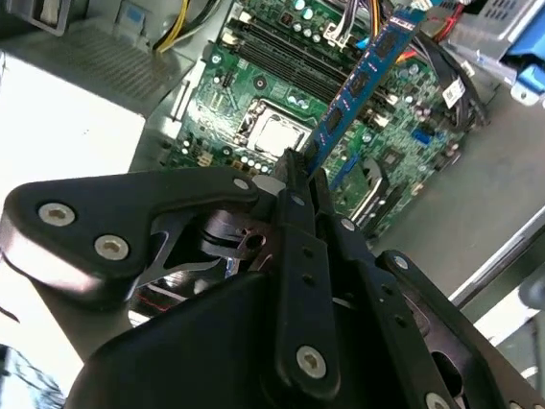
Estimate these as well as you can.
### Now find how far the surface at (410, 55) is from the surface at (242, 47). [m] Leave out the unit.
0.13

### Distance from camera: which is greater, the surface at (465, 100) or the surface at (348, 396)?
surface at (465, 100)

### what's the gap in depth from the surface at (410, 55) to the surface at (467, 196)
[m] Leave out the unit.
0.04

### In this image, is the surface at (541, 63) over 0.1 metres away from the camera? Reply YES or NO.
YES

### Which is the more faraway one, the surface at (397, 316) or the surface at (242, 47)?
surface at (242, 47)

